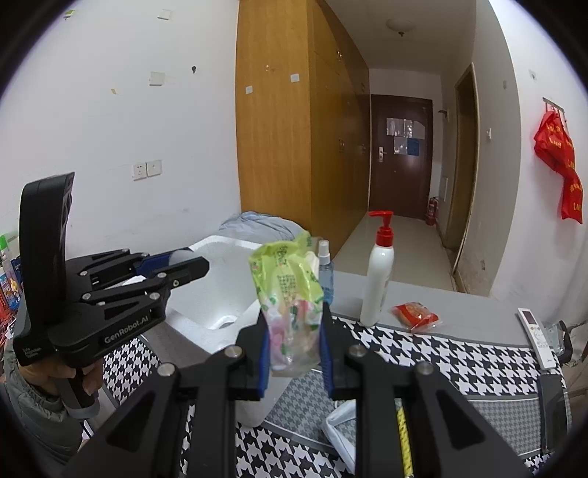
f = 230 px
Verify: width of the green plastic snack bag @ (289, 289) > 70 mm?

nope

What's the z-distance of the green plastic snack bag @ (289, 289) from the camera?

112 mm

